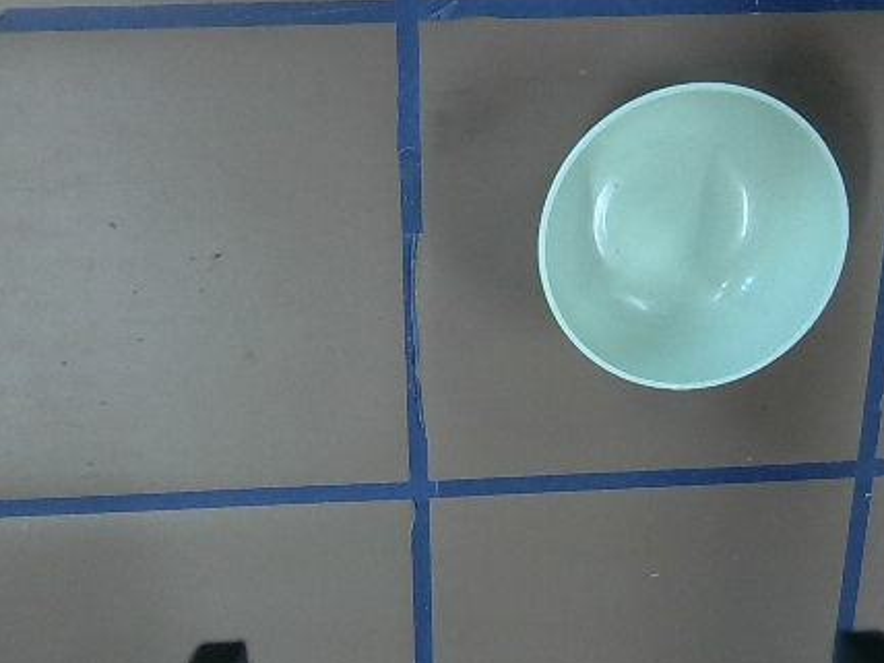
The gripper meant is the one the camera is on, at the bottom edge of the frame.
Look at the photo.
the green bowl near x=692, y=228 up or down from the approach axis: up
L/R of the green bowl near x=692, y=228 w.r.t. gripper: right
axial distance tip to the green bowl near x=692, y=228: 12.3 in
